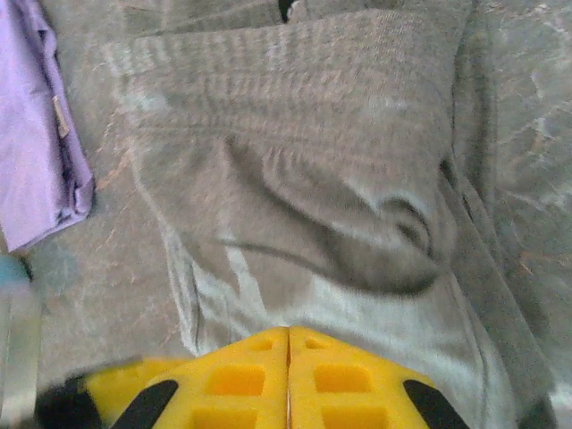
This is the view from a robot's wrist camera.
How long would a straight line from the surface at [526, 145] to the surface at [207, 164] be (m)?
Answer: Approx. 0.141 m
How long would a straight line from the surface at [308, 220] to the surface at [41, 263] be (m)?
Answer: Approx. 0.499 m
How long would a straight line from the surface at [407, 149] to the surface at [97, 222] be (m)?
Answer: Approx. 0.356 m
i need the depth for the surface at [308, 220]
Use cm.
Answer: Approx. 13.7 cm
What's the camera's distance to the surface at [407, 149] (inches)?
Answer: Approx. 4.3 in
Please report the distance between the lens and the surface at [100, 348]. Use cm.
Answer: Approx. 41.6 cm
